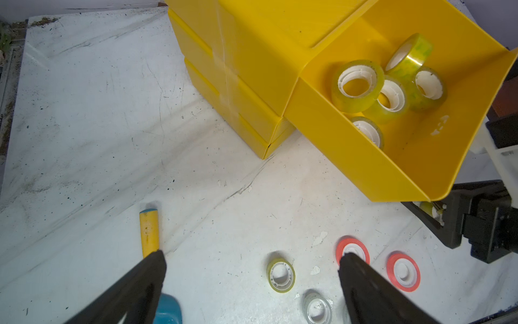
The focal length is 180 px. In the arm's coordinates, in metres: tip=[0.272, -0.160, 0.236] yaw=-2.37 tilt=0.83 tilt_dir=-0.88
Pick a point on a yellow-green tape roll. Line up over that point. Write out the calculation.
Yellow-green tape roll: pixel (411, 55)
Going straight down, the gripper lands at: (243, 242)
Offset right in the image ≈ 0.167 m
Offset up in the image ≈ 0.174 m
Image right, in the arm's axes = (cos(yaw), sin(yaw)) = (cos(-2.37), sin(-2.37)) = (-0.717, -0.697)
Image up, in the arm's axes = (-sin(yaw), cos(yaw)) = (0.697, -0.717)
Move = offset right × image right + offset up × image up = 0.167 × (-0.717, -0.697) + 0.174 × (0.697, -0.717) = (0.002, -0.241) m
Target = tip + move = (0.272, -0.160) + (0.002, -0.241) = (0.274, -0.401) m
Length of the move = √(0.002² + (-0.241)²) = 0.241 m
Already lined up (within 0.02 m)? 0.241 ≥ 0.02, so no
